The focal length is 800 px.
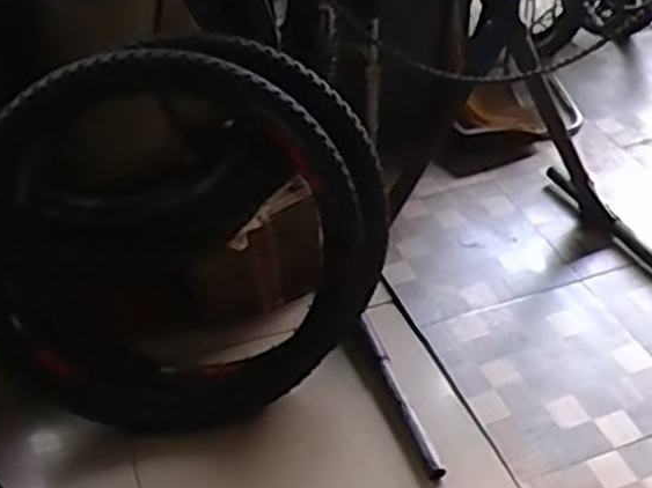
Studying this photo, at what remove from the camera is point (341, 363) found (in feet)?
4.844

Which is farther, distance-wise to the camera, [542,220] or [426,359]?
[542,220]

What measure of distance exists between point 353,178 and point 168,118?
0.319m

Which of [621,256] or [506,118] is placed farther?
[506,118]

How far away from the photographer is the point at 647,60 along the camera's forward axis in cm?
257.2

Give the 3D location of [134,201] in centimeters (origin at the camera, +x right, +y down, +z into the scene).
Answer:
(-32.8, -7.2, 138.5)

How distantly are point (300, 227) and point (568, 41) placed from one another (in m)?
1.409

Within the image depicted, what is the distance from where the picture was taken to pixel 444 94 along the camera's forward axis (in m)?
1.676

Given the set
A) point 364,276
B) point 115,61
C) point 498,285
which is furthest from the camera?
point 498,285

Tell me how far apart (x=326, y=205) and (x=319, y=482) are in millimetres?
482

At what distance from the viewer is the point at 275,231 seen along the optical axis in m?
1.555

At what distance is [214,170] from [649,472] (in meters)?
0.927

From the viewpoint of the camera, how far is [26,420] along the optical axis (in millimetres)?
1475

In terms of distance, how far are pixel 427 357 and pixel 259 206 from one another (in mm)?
453

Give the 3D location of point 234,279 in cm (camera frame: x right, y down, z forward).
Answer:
(-17.4, 6.8, 153.0)

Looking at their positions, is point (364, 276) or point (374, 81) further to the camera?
point (374, 81)

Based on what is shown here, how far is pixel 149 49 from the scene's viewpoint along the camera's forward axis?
125.2 centimetres

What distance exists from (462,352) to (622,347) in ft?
1.063

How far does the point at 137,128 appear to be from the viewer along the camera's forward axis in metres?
1.294

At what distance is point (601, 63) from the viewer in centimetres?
250.0

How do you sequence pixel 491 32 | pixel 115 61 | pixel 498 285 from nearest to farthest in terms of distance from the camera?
pixel 115 61
pixel 498 285
pixel 491 32

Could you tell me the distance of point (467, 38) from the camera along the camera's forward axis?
2.162m

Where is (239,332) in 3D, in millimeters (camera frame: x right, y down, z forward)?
(-168, 172, 1553)
